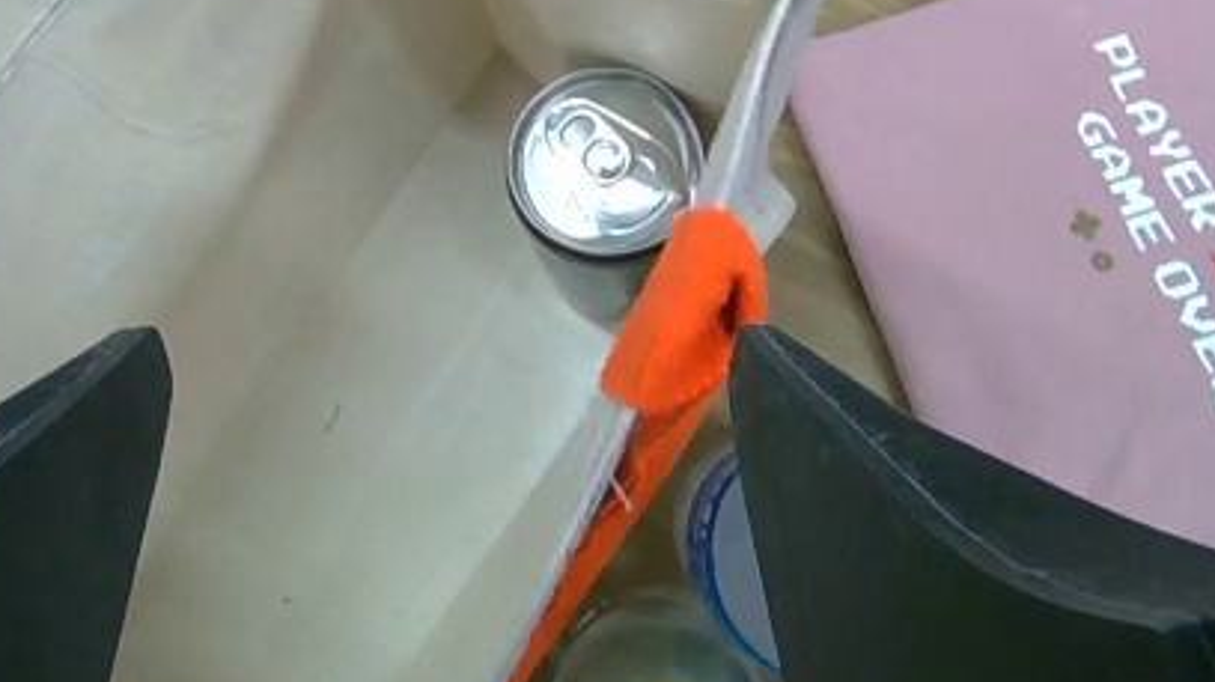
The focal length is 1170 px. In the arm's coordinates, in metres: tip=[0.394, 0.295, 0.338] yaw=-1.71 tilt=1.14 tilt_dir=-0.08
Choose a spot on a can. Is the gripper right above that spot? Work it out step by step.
Can: pixel (606, 147)
Spot straight below the gripper: (584, 459)
Error right in the image ≈ 0.016 m
Error up in the image ≈ 0.078 m
Image right, in the arm's axes = (cos(yaw), sin(yaw)) = (cos(-1.71), sin(-1.71)) = (-0.139, -0.990)
Image up, in the arm's axes = (-sin(yaw), cos(yaw)) = (0.990, -0.139)
Move = error right × image right + error up × image up = 0.016 × (-0.139, -0.990) + 0.078 × (0.990, -0.139) = (0.075, -0.027) m
Goal = tip + move = (0.394, 0.295) + (0.075, -0.027) = (0.469, 0.268) m
Distance to move = √(0.075² + (-0.027)²) = 0.080 m
Lined up (within 0.02 m)? 0.080 ≥ 0.02, so no
